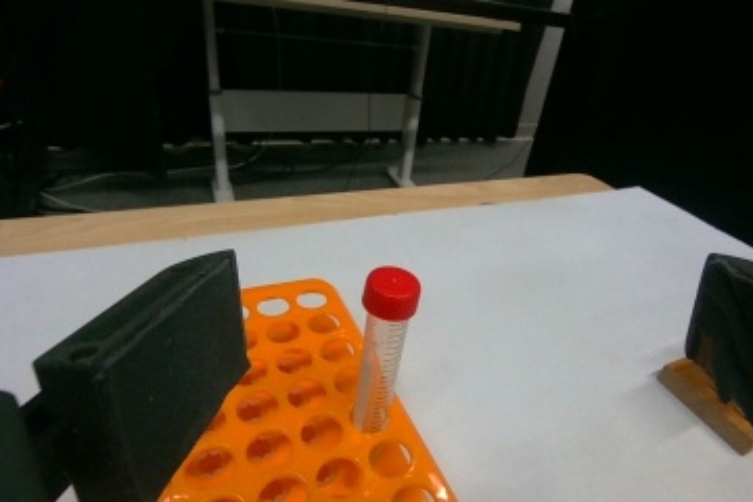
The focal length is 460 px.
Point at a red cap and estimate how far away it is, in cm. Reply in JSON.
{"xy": [390, 300], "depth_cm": 16.4}
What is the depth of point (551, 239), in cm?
48.6
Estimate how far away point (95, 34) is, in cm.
135.4
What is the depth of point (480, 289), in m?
0.389
